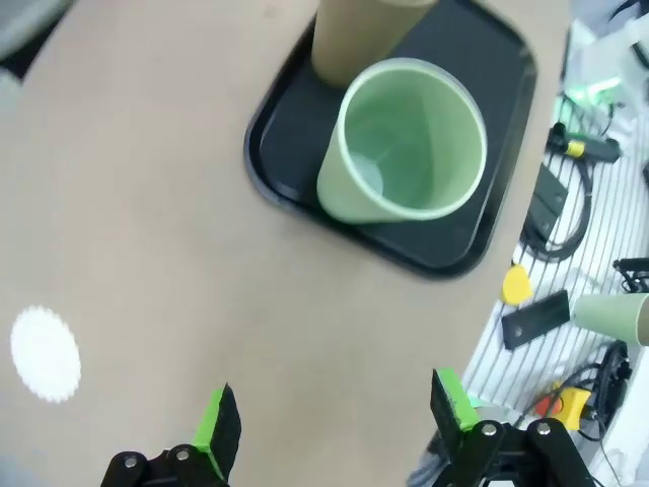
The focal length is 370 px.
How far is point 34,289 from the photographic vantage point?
291 mm

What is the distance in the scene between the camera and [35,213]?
11.52 inches

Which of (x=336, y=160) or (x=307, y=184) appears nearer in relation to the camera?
(x=336, y=160)

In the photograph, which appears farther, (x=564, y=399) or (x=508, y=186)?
(x=564, y=399)

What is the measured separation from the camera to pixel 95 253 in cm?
30.5

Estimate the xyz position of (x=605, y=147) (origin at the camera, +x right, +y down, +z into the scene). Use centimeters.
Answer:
(53.4, -18.8, 53.2)

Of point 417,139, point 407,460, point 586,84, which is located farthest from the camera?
point 586,84

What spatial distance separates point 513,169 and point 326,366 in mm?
290

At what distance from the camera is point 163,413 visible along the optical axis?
31.1 cm

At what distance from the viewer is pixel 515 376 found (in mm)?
536

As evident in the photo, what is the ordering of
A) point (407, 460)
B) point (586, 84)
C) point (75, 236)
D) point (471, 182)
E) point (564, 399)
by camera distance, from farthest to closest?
point (586, 84), point (564, 399), point (407, 460), point (75, 236), point (471, 182)

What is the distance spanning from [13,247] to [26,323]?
0.267 feet

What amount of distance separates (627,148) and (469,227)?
0.613 metres

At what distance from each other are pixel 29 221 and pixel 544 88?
0.627 metres

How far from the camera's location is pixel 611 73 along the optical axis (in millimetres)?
499

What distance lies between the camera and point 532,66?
14.74 inches

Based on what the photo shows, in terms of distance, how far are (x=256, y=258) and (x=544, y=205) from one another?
1.578ft

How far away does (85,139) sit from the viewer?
30.2 centimetres

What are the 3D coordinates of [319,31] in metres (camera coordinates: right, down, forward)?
(-0.004, -0.181, 0.274)

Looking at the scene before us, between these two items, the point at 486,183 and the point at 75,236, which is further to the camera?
the point at 486,183

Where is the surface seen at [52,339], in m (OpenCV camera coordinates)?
(-0.278, 0.094, 0.293)

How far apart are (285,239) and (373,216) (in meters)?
0.124

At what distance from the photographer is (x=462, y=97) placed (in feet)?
0.628
